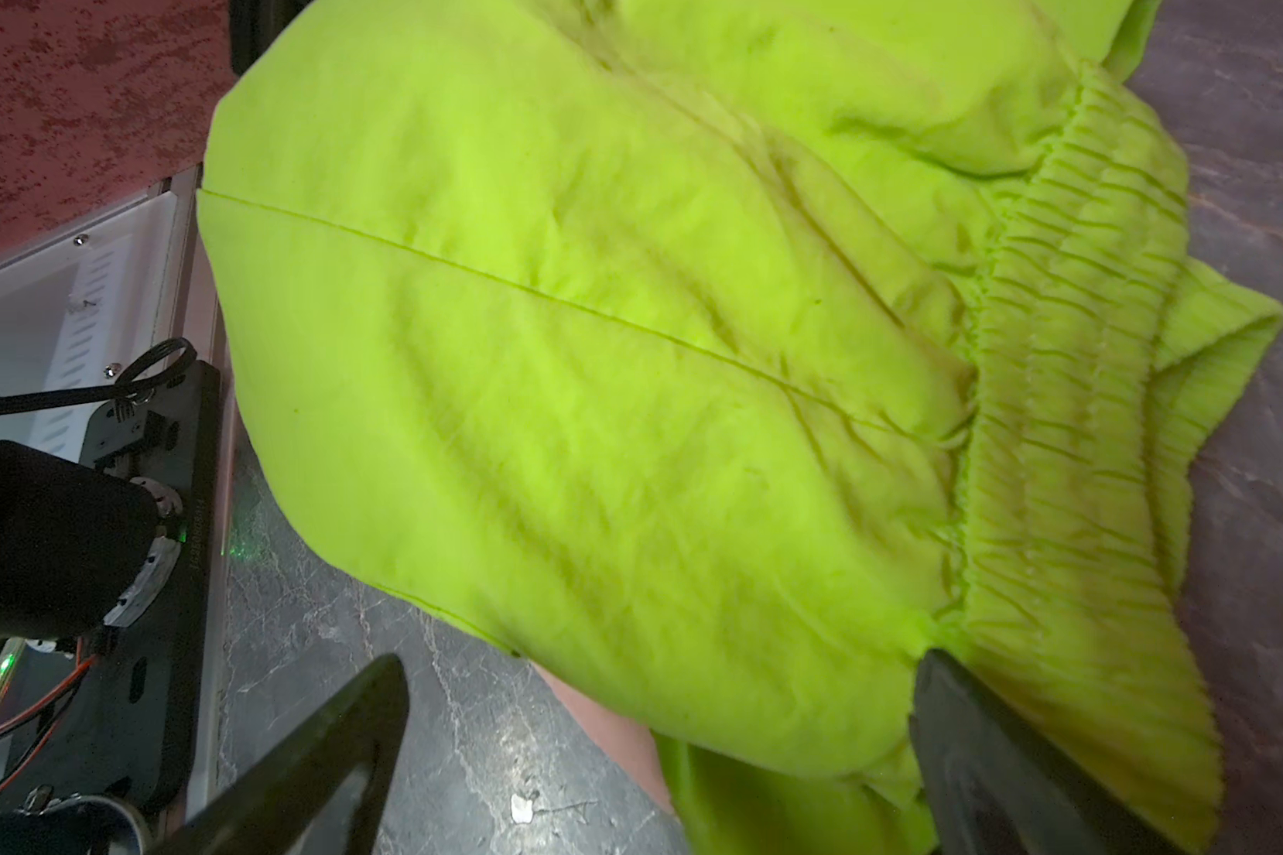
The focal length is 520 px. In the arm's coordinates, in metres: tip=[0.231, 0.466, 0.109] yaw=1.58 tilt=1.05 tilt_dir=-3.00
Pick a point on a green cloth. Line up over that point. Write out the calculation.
Green cloth: at (745, 358)
Where the gripper would land: (661, 693)
Error right in the image ≈ 0.025 m
Error up in the image ≈ 0.060 m
Image right, in the arm's axes = (cos(yaw), sin(yaw)) = (cos(1.58), sin(1.58)) = (-0.009, 1.000)
Image up, in the arm's axes = (-sin(yaw), cos(yaw)) = (-1.000, -0.009)
Move = error right × image right + error up × image up = 0.025 × (-0.009, 1.000) + 0.060 × (-1.000, -0.009) = (-0.060, 0.024) m
Target = tip + move = (0.231, 0.466) + (-0.060, 0.024) = (0.171, 0.490) m
Length of the move = √((-0.060)² + 0.024²) = 0.065 m
Lined up before moving (within 0.02 m)? 0.065 ≥ 0.02, so no
